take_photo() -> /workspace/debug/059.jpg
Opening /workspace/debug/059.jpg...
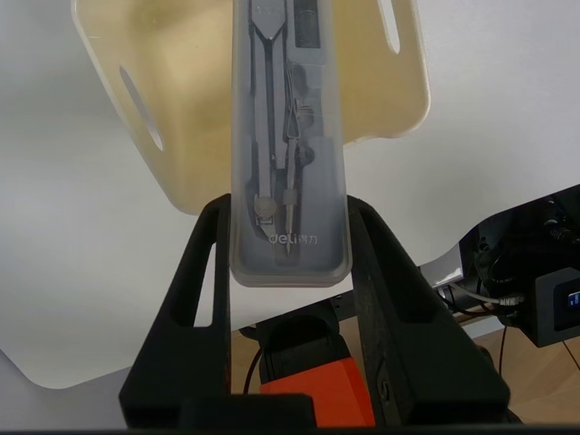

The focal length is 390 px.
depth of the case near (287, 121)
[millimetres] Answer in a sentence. Along the camera's viewing axis, the case near (287, 121) is 119 mm out.
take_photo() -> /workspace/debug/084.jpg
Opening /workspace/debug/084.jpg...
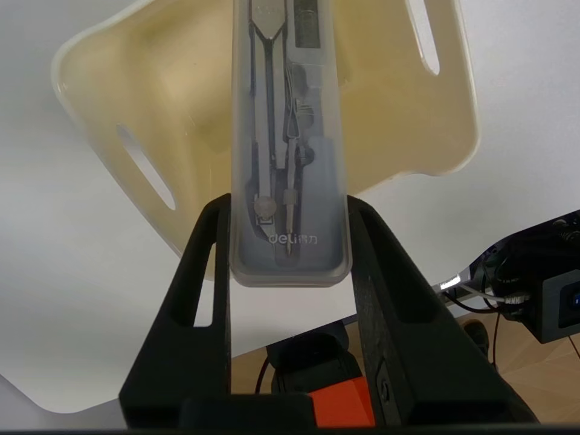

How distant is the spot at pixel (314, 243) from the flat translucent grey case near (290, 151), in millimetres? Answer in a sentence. As the crow flies, the flat translucent grey case near (290, 151) to the spot at pixel (314, 243) is 28 mm.
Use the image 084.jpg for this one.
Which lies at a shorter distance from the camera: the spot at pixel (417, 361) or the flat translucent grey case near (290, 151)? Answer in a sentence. Between the spot at pixel (417, 361) and the flat translucent grey case near (290, 151), the one that comes first in depth is the spot at pixel (417, 361).
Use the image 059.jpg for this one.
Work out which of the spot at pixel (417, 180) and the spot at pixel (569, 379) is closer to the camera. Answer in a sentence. The nearer to the camera, of the spot at pixel (417, 180) and the spot at pixel (569, 379), is the spot at pixel (417, 180).
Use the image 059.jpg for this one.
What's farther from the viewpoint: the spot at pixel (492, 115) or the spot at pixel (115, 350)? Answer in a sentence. Between the spot at pixel (492, 115) and the spot at pixel (115, 350), the greater distance from the camera belongs to the spot at pixel (115, 350).
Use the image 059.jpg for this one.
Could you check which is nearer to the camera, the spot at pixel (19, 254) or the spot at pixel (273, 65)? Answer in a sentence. From the camera's viewpoint, the closer of the spot at pixel (19, 254) and the spot at pixel (273, 65) is the spot at pixel (273, 65).
